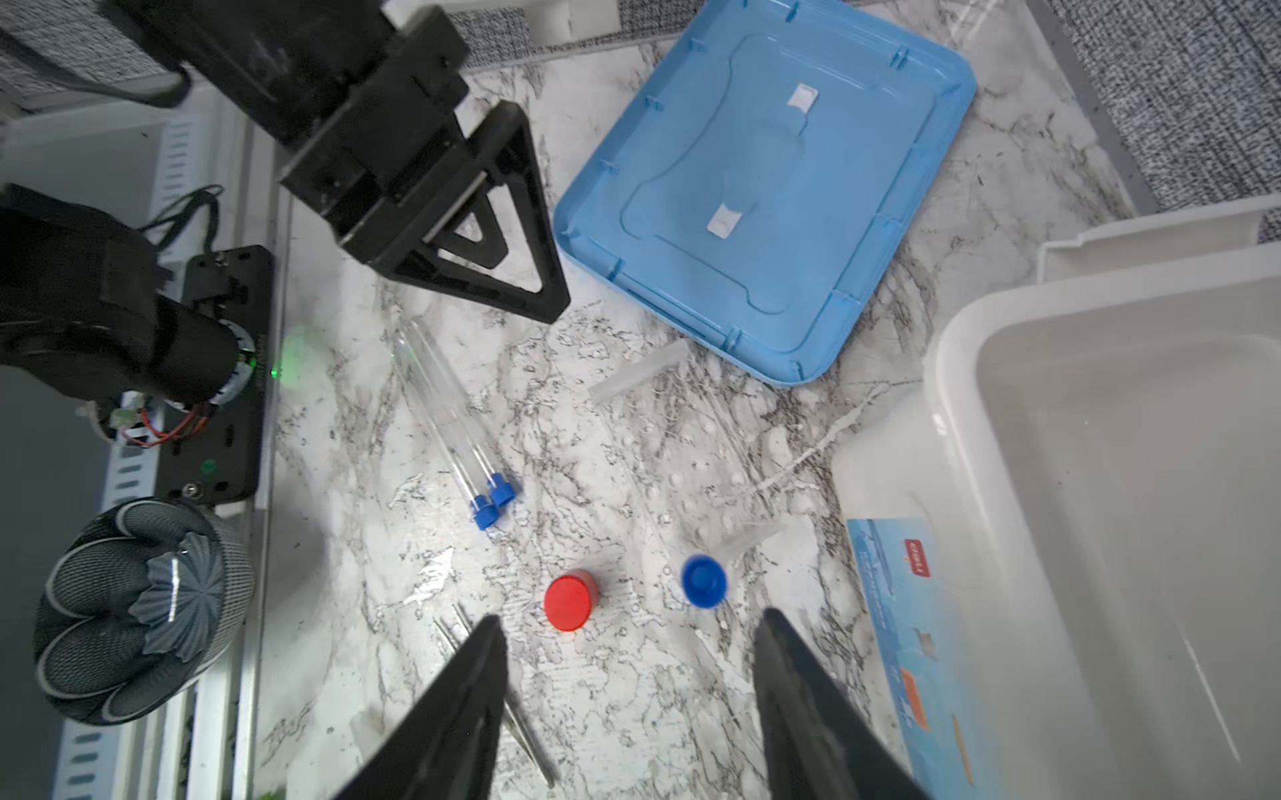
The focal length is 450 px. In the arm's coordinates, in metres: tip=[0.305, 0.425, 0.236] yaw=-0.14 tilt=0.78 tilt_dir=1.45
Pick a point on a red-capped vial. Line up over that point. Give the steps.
Red-capped vial: pixel (571, 595)
Where the gripper would land: (624, 568)
Gap right in the image ≈ -0.032 m
Gap up in the image ≈ -0.012 m
Image right, in the arm's axes = (cos(yaw), sin(yaw)) = (cos(-0.14), sin(-0.14)) = (0.990, -0.140)
Image up, in the arm's axes = (-sin(yaw), cos(yaw)) = (0.140, 0.990)
Move = gap right * image right + gap up * image up = -0.032 * (0.990, -0.140) + (-0.012) * (0.140, 0.990) = (-0.033, -0.007) m
Target = tip + move = (0.305, 0.425) + (-0.033, -0.007) = (0.272, 0.418) m
Length of the move = sqrt((-0.033)^2 + (-0.007)^2) = 0.034 m
Lined up already (within 0.02 m)? 0.034 >= 0.02, so no
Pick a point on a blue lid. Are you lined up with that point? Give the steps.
Blue lid: pixel (740, 204)
Where the gripper would land: (624, 568)
Gap right in the image ≈ 0.098 m
Gap up in the image ≈ 0.265 m
Image right, in the arm's axes = (cos(yaw), sin(yaw)) = (cos(-0.14), sin(-0.14)) = (0.990, -0.140)
Image up, in the arm's axes = (-sin(yaw), cos(yaw)) = (0.140, 0.990)
Move = gap right * image right + gap up * image up = 0.098 * (0.990, -0.140) + 0.265 * (0.140, 0.990) = (0.134, 0.249) m
Target = tip + move = (0.305, 0.425) + (0.134, 0.249) = (0.439, 0.674) m
Length of the move = sqrt(0.134^2 + 0.249^2) = 0.283 m
Lined up (within 0.02 m)? 0.283 >= 0.02, so no
